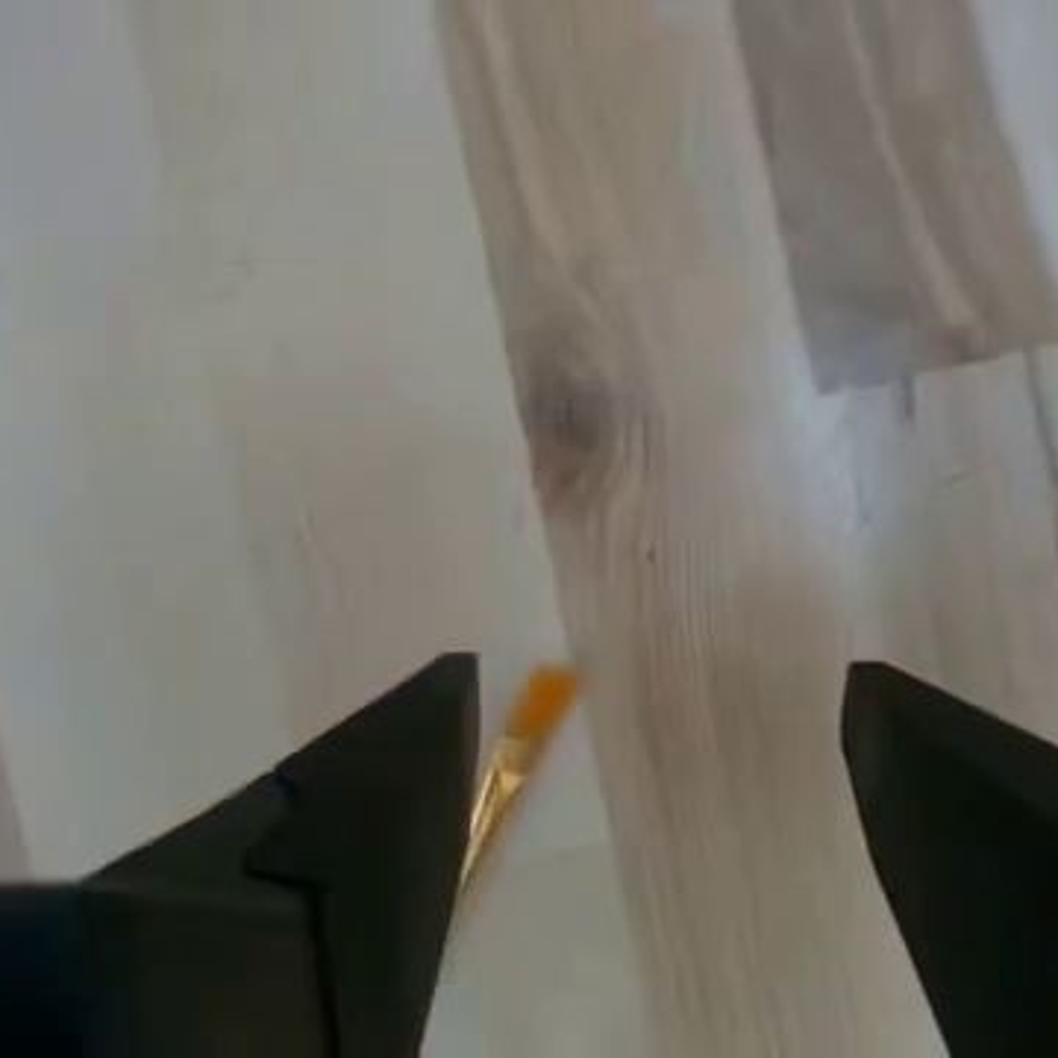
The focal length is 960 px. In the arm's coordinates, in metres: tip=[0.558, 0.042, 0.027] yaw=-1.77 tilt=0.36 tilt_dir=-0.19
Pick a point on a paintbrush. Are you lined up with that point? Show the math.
Paintbrush: pixel (536, 706)
Where the gripper would land: (649, 659)
Offset right in the picture ~ -0.017 m
Offset up in the picture ~ -0.007 m
Picture right, in the arm's axes = (cos(yaw), sin(yaw)) = (cos(-1.77), sin(-1.77)) = (-0.198, -0.980)
Picture up, in the arm's axes = (-sin(yaw), cos(yaw)) = (0.980, -0.198)
Move = offset right * picture right + offset up * picture up = -0.017 * (-0.198, -0.980) + (-0.007) * (0.980, -0.198) = (-0.003, 0.018) m
Target = tip + move = (0.558, 0.042) + (-0.003, 0.018) = (0.555, 0.060) m
Length of the move = sqrt((-0.003)**2 + 0.018**2) = 0.018 m
Lined up (within 0.02 m)? 0.018 < 0.02, so yes
